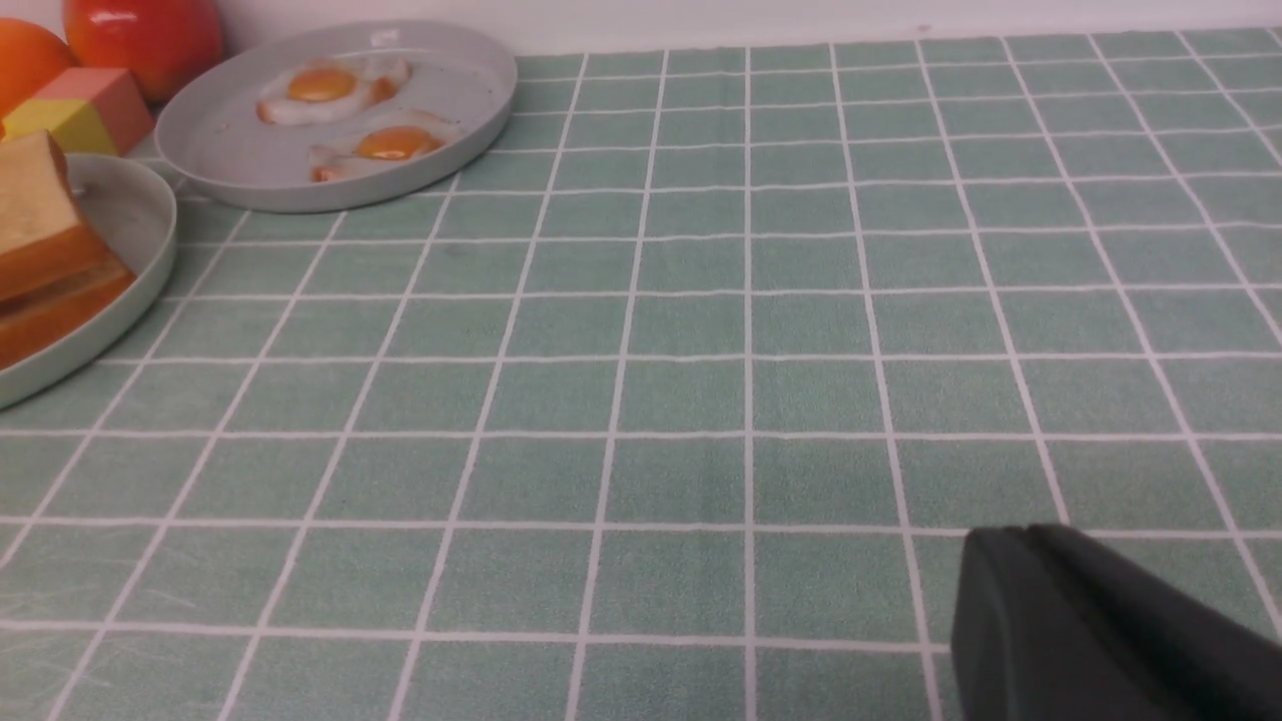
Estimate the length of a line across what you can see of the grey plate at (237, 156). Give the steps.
Actual size: about 18.5 cm
Edges: (162, 156), (515, 79)
Size in pixels = sqrt((515 - 162)^2 + (156 - 79)^2) = 361 px
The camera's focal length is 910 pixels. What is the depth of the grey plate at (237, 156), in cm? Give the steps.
Depth = focal length * actual size / size in pixels = 910 * 18.5 / 361 = 46.6 cm
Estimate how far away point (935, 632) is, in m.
0.26
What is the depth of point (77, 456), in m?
0.33
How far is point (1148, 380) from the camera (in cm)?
32.0
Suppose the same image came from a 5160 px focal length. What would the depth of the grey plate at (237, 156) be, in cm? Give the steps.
Depth = focal length * actual size / size in pixels = 5160 * 18.5 / 361 = 264.4 cm
